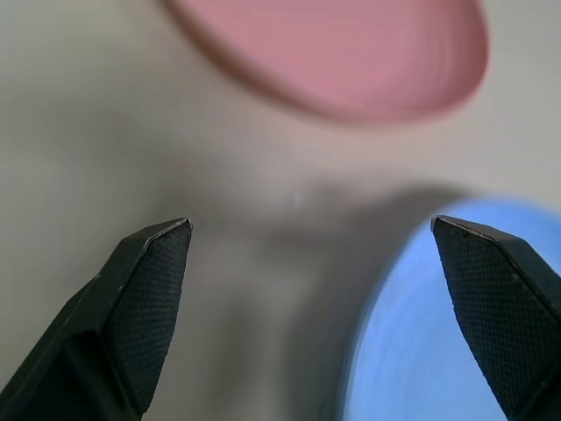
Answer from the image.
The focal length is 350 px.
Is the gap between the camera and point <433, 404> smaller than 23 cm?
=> Yes
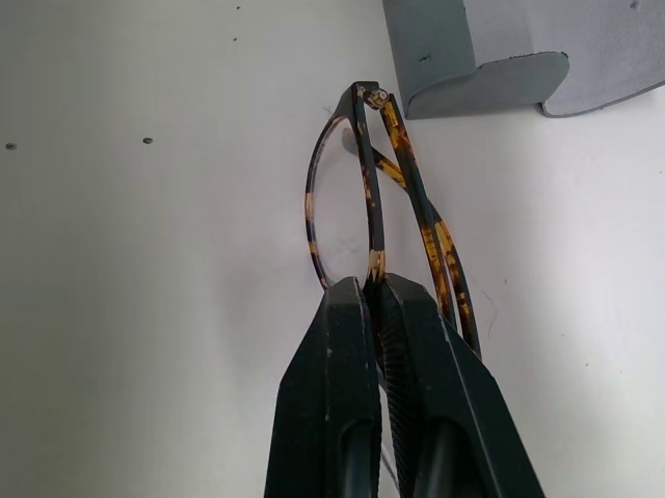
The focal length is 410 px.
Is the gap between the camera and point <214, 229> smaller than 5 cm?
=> No
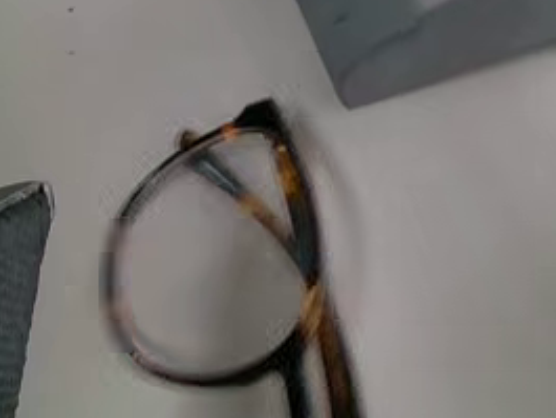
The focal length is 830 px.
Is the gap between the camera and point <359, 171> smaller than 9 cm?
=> No
